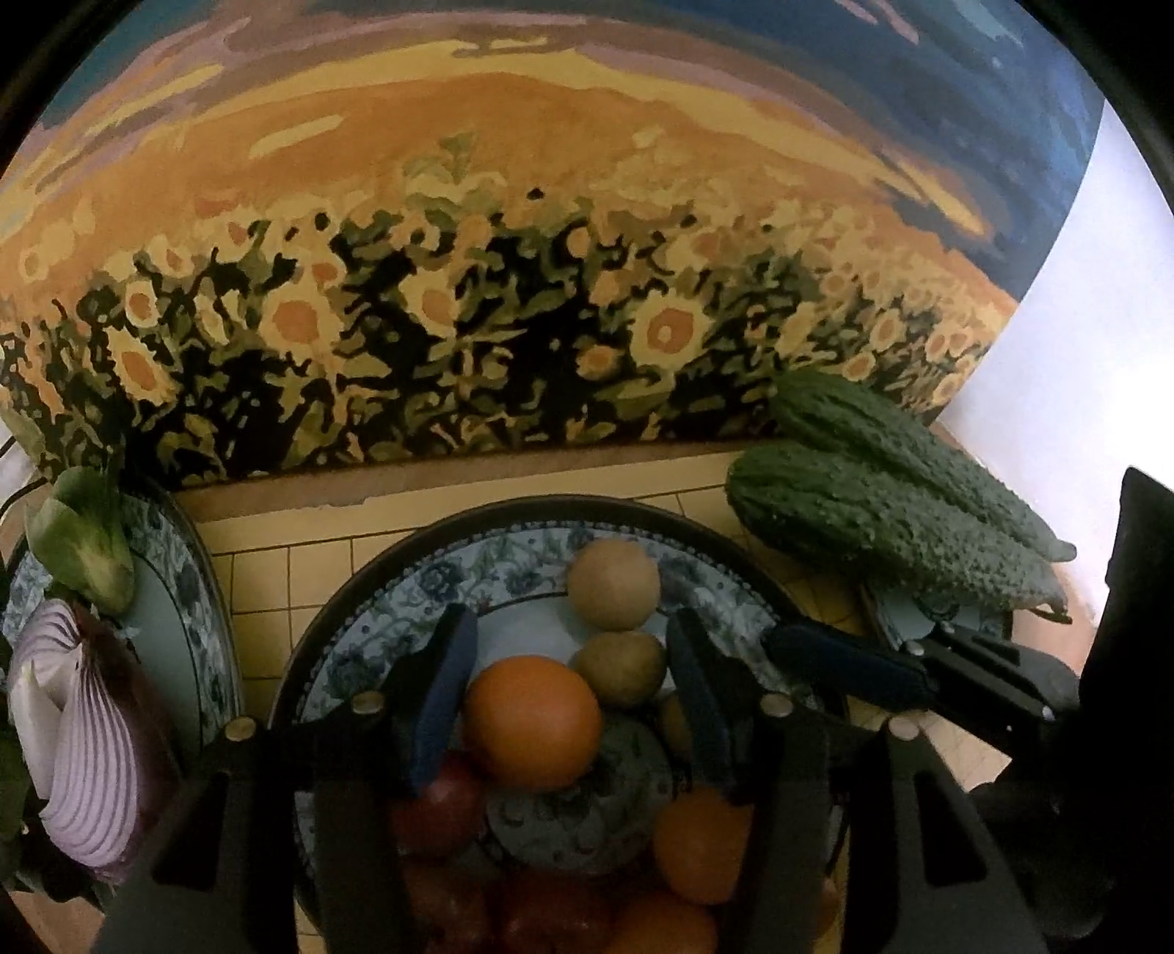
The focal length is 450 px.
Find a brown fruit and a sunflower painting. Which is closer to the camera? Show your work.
Brown fruit: at (613, 581), depth ≈ 11.6 cm
Sunflower painting: at (340, 233), depth ≈ 8.4 cm
Compare the depths: 8.4 < 11.6
Closer to the camera: sunflower painting
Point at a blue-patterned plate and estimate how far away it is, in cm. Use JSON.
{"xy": [499, 558], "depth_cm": 13.2}
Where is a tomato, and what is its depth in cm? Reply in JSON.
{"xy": [438, 823], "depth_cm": 7.8}
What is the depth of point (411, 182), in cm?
7.9
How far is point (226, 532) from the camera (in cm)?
12.9
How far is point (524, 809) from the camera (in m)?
0.10
